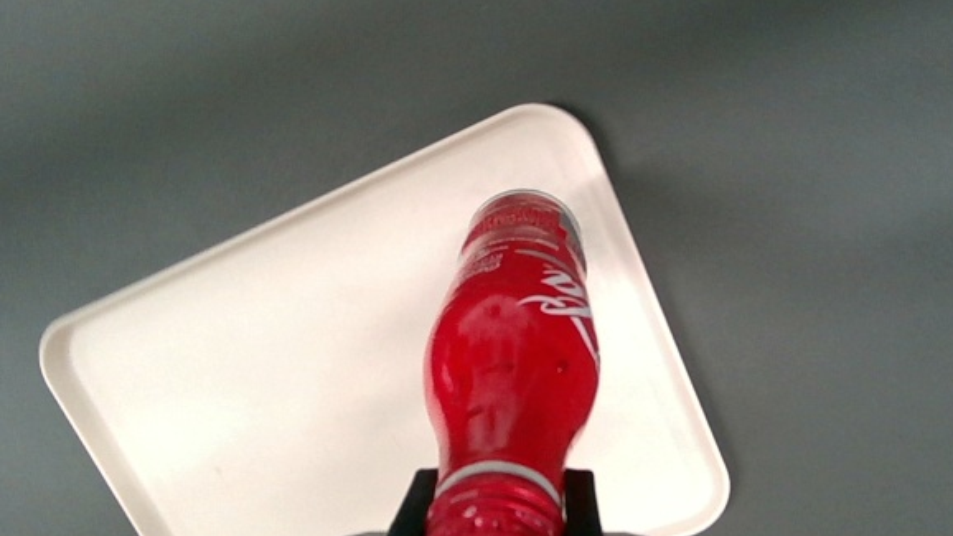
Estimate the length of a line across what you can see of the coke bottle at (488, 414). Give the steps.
Real size ≈ 3.8 cm
Endpoints: (429, 413), (586, 416)
Size in the image = √((586 - 429)² + (416 - 413)²) = 157 px
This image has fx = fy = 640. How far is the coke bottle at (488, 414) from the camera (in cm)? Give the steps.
Depth = focal length × real size / size in the image = 640 × 3.8 / 157 = 15.5 cm
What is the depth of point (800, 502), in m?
0.376
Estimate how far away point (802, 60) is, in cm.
31.9
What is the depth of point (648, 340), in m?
0.360
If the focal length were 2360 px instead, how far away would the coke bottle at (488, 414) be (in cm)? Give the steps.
Depth = focal length × real size / size in the image = 2360 × 3.8 / 157 = 57.1 cm
